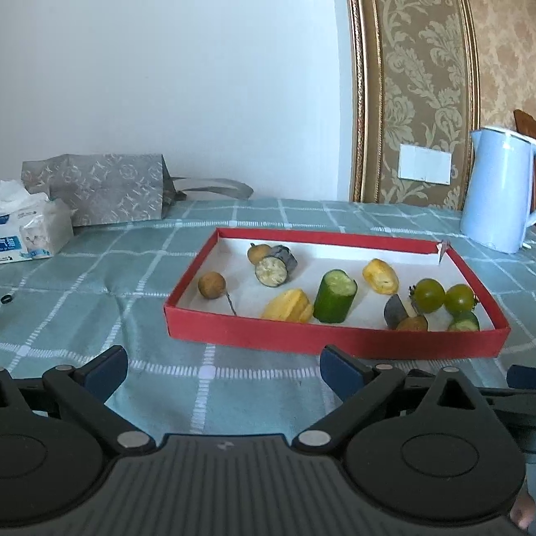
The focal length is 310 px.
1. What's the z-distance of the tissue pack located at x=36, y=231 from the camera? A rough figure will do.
That's 39 cm.
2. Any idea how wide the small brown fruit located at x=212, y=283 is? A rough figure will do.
roughly 3 cm
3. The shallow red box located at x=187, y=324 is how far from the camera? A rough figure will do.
Somewhere near 25 cm.
